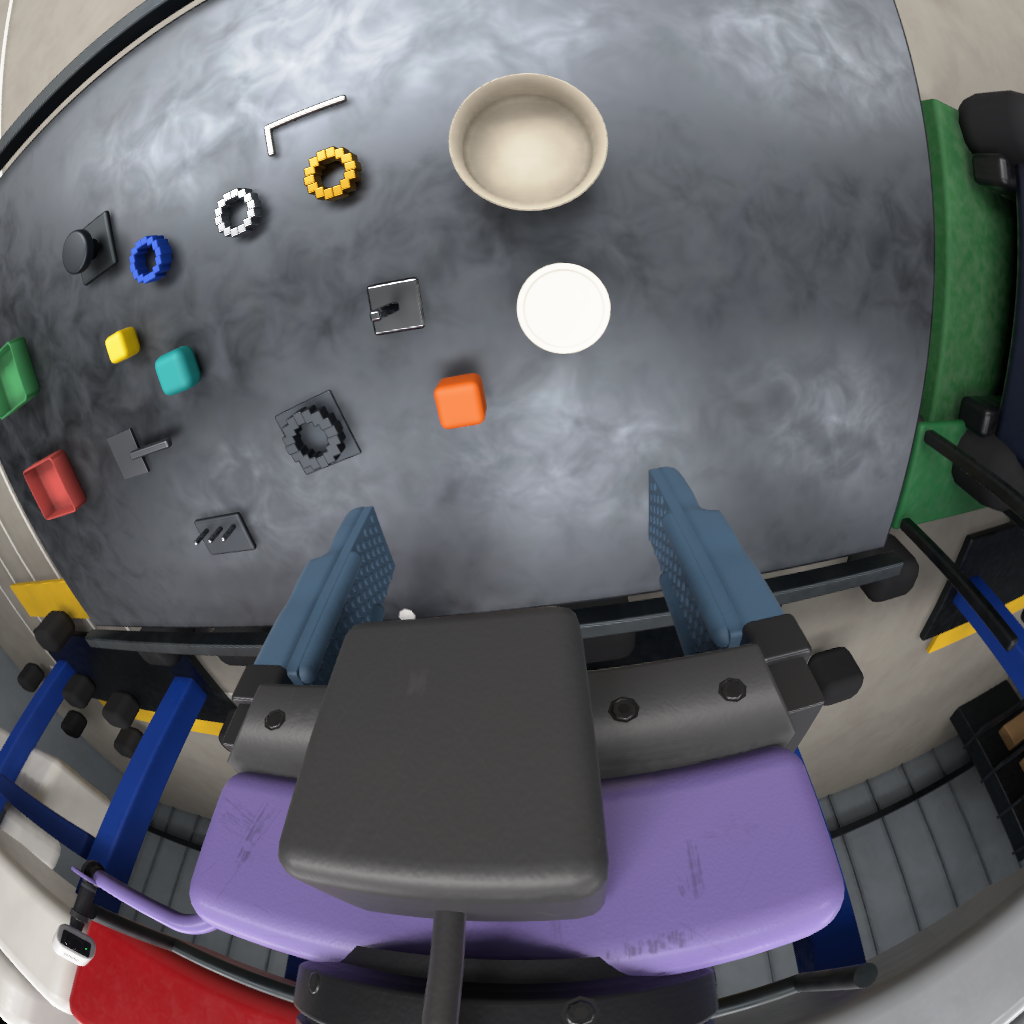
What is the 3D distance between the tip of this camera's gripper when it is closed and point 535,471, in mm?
341

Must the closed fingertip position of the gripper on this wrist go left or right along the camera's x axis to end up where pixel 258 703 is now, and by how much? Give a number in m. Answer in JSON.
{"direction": "left", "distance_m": 0.049}

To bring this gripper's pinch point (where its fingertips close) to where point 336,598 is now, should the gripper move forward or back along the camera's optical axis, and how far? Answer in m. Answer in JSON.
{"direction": "back", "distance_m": 0.043}

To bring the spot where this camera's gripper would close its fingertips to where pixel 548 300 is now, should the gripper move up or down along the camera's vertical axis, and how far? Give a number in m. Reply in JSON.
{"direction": "up", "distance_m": 0.182}

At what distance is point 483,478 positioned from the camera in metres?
0.500

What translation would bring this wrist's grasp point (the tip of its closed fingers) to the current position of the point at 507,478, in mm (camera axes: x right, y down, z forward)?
(-5, -40, 342)

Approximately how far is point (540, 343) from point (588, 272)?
75 millimetres

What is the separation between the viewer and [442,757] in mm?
39

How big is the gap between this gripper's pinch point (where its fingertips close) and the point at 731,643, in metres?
0.090

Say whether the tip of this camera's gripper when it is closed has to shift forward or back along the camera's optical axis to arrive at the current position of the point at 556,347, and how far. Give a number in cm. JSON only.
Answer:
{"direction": "forward", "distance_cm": 21.7}

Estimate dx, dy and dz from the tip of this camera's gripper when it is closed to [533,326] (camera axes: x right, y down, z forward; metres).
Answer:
(0.018, -0.162, 0.209)

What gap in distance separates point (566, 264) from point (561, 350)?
0.076 metres

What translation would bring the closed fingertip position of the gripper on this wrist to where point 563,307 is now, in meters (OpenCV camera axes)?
(0.043, -0.177, 0.199)

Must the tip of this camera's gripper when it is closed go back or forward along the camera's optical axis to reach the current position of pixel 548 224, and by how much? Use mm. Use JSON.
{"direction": "forward", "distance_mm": 200}

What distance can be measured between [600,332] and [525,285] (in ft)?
0.249

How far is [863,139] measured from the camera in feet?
0.872

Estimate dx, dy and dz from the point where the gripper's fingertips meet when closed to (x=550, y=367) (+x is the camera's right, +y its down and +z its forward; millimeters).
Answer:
(38, -146, 275)

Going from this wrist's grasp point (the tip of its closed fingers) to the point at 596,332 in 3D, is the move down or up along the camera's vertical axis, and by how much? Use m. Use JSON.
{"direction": "up", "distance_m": 0.158}

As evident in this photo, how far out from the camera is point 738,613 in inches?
3.40

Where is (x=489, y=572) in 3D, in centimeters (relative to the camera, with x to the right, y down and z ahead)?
(-2.8, 7.6, 57.1)
